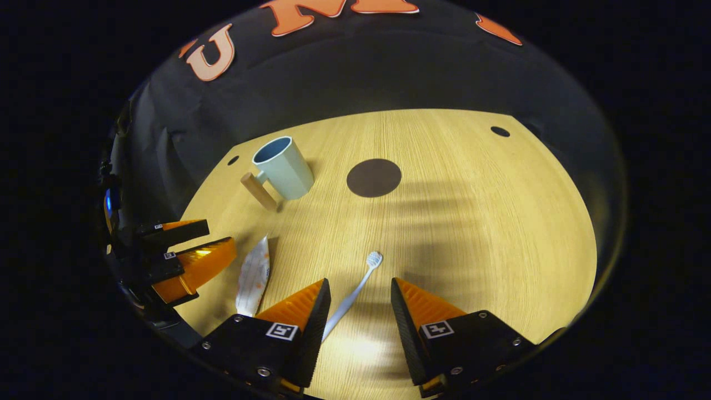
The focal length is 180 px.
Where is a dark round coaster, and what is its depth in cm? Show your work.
Position in the image: (374, 178)
Edges: (348, 185), (400, 170)
Span in the image = √((400 − 348)² + (185 − 170)²) = 54 px
Actual span ≈ 9.2 cm
Depth = focal length × actual span / span in the image = 180 × 9.2 / 54 = 30.7 cm
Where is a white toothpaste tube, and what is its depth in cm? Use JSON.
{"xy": [253, 275], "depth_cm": 19.6}
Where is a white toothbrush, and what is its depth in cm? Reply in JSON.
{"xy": [351, 294], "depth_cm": 18.3}
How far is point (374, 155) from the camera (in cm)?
32.8
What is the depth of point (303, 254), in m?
0.231
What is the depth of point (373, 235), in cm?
22.6
